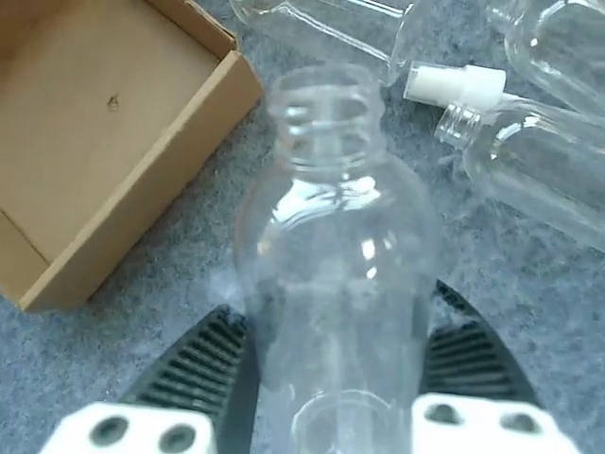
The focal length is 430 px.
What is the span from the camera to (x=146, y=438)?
0.239 ft

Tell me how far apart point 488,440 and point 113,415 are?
0.213 feet

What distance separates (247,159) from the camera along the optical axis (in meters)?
0.22

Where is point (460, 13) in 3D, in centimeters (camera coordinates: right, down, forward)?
(7.8, -10.5, 21.2)

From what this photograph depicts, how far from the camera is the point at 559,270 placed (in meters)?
0.19

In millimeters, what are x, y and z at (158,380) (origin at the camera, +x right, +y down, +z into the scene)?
(-30, 32, 90)

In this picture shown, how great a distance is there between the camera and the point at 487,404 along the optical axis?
3.02 inches

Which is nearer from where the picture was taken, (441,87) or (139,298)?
(441,87)

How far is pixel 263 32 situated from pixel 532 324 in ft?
0.65

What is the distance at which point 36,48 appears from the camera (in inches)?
10.16

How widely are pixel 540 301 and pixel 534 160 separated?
64 mm

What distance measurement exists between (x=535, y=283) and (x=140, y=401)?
173 mm

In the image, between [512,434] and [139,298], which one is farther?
[139,298]

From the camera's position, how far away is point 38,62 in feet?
0.84

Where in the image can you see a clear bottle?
(331,237)

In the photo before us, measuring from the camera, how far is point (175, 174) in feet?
0.69

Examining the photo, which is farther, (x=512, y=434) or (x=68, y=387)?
(x=68, y=387)

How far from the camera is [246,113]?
22.7 cm
